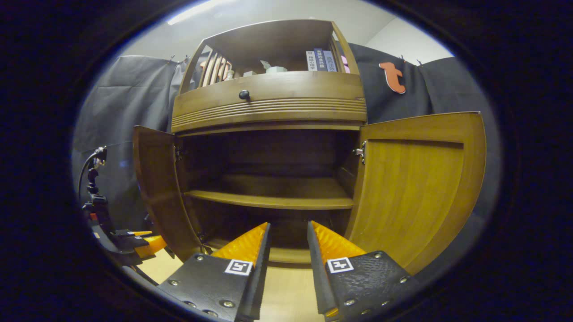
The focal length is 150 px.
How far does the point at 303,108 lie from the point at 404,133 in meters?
0.169

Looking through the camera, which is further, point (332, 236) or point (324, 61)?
point (324, 61)

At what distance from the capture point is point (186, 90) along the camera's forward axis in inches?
11.52

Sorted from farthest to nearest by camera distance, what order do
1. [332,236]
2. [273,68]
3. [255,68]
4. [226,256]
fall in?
[255,68] → [273,68] → [332,236] → [226,256]

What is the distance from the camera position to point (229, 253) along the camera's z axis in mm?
81

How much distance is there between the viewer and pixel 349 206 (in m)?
0.261

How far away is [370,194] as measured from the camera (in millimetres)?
194

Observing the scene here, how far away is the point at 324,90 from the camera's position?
0.728 feet

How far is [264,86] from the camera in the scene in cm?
23.7

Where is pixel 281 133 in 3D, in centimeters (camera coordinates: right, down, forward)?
(-2.0, -12.9, 51.9)

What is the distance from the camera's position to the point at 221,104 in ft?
0.829

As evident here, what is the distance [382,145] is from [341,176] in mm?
245

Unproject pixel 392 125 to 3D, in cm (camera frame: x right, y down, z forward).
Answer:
(12.8, -5.3, 13.4)

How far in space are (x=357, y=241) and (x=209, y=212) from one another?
465 mm

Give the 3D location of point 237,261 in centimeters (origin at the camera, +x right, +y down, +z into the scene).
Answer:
(-3.0, 6.8, 6.5)

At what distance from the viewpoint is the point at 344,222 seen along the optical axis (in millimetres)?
313

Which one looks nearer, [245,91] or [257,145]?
[245,91]

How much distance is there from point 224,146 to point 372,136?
53.6 cm

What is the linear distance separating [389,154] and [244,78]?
11.89 inches

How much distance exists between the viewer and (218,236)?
0.420 metres

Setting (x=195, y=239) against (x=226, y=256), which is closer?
(x=226, y=256)

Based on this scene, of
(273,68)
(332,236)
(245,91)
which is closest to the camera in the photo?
(332,236)

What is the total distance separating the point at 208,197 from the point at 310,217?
0.428 meters
